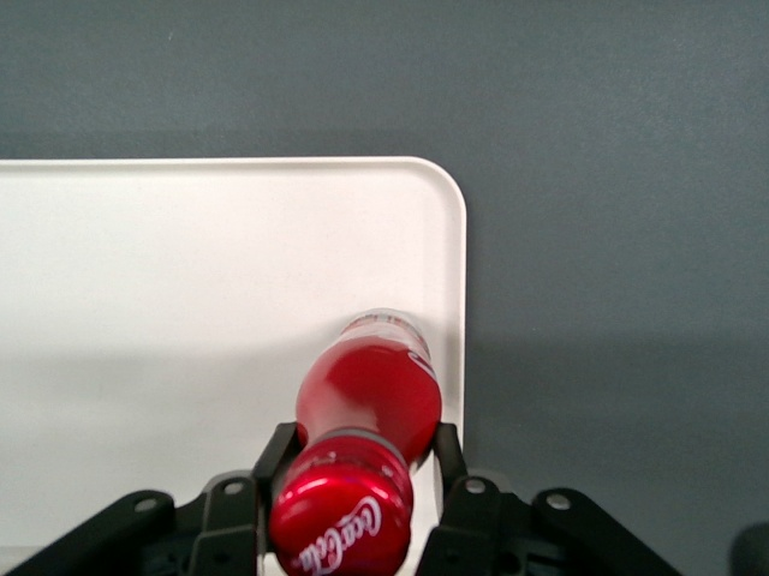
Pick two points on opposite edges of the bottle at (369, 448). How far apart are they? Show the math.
Real size: about 3.7 cm
Edge pixels: (300, 433), (422, 461)
Size in pixels = sqrt((422 - 300)^2 + (461 - 433)^2) = 125 px
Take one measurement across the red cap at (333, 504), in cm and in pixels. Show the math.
Real size: about 3.0 cm
Edge pixels: (274, 504), (412, 504)
Size in pixels = 412 - 274 = 138 px
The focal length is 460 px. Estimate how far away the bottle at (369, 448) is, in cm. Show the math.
Distance = focal length * real size / size in pixels = 460 * 3.7 / 125 = 13.6 cm
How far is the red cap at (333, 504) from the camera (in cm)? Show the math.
Distance = focal length * real size / size in pixels = 460 * 3.0 / 138 = 10.0 cm
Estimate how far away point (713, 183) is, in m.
0.279
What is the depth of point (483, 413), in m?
0.297
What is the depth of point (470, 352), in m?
0.293
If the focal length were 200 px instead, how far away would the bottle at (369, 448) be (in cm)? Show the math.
Distance = focal length * real size / size in pixels = 200 * 3.7 / 125 = 5.9 cm
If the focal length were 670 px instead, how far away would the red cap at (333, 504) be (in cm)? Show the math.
Distance = focal length * real size / size in pixels = 670 * 3.0 / 138 = 14.6 cm
